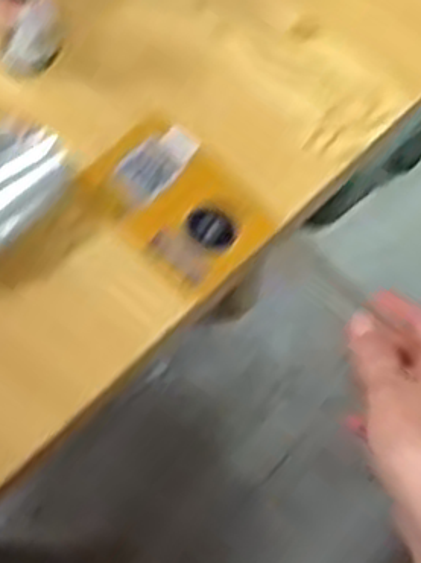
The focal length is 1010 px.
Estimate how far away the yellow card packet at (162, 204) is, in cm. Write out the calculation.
Opposite edges: (117, 142), (246, 268)
Real size ≈ 12.7 cm
Size in pixels = √((246 − 117)² + (268 − 142)²) = 180 px
Distance from the camera = focal length × real size / size in pixels = 1010 × 12.7 / 180 = 71.3 cm
